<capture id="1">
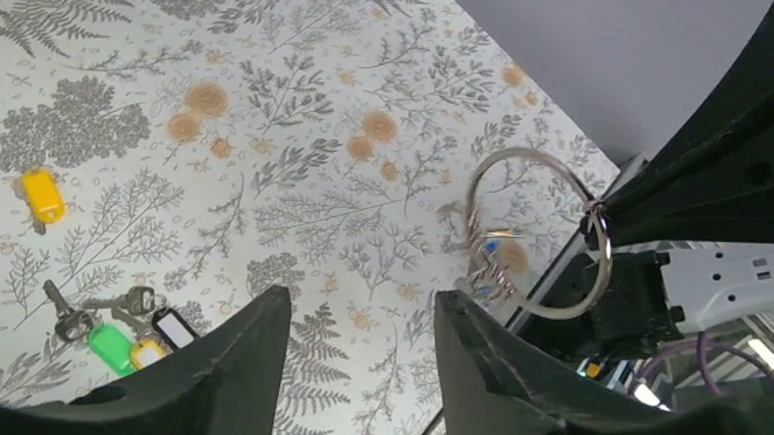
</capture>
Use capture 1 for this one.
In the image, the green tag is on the left.
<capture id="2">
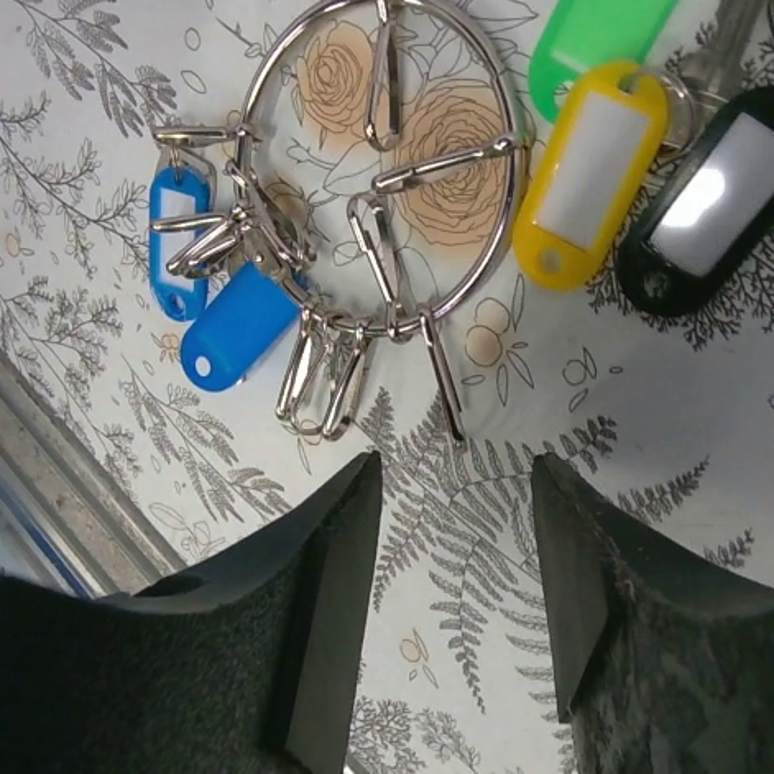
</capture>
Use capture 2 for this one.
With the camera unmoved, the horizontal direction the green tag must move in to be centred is left.
